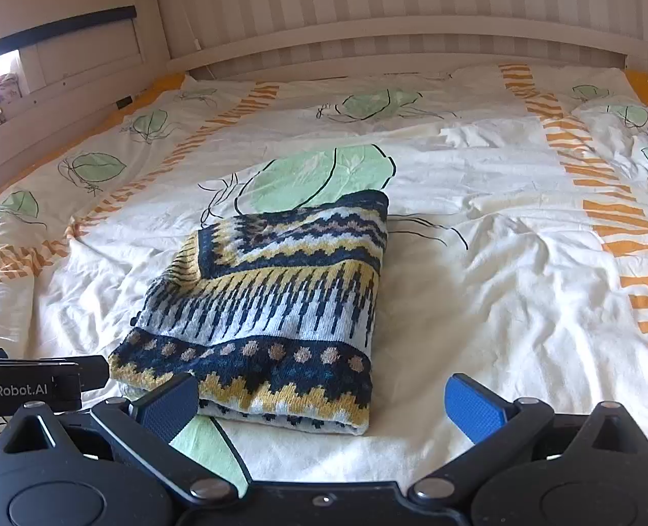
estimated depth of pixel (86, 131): 41.6 in
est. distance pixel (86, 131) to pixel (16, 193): 20.8 in
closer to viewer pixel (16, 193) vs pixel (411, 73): pixel (16, 193)
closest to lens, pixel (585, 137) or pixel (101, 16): pixel (585, 137)
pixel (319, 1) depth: 44.8 in
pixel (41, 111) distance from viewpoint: 34.9 in
